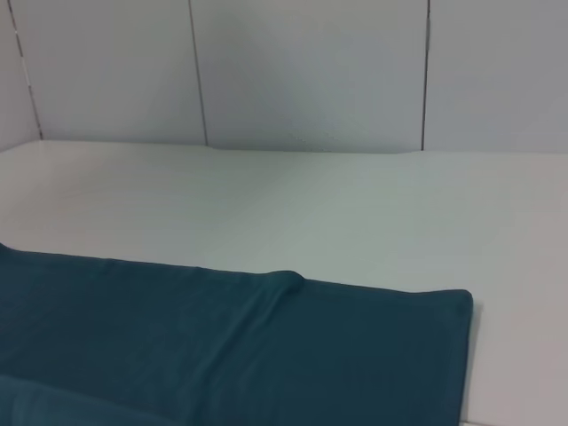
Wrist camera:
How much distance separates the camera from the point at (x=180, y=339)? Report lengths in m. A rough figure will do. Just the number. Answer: 0.44
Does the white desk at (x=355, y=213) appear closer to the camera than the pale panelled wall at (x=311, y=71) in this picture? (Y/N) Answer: Y.
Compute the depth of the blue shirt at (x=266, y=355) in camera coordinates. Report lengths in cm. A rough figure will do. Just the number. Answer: 42
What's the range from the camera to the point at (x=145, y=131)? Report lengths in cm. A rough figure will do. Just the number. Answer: 103
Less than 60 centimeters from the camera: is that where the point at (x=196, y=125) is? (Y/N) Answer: N.
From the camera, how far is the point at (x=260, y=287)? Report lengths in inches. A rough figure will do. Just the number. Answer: 20
